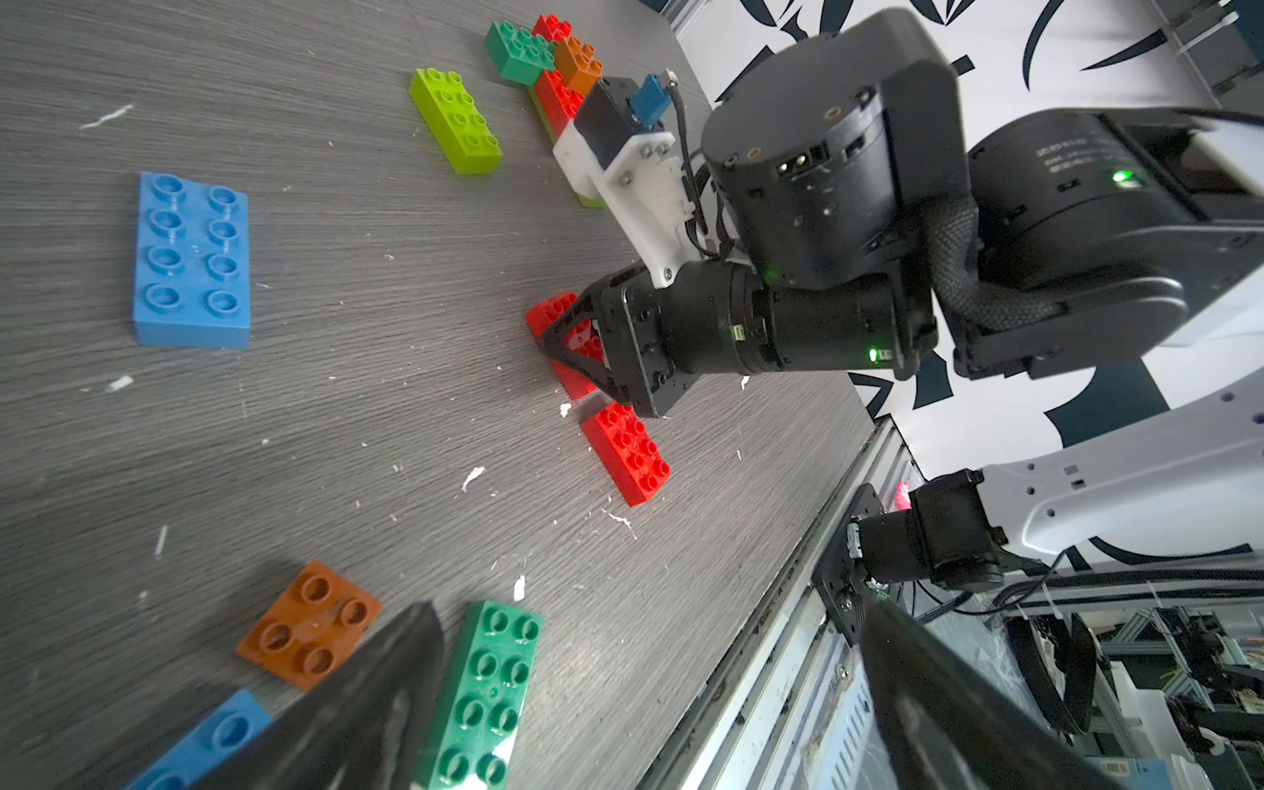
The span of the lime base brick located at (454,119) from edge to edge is 36 mm.
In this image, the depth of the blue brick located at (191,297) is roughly 171 mm.
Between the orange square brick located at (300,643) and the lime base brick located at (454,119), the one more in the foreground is the orange square brick.
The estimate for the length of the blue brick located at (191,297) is 67 mm.
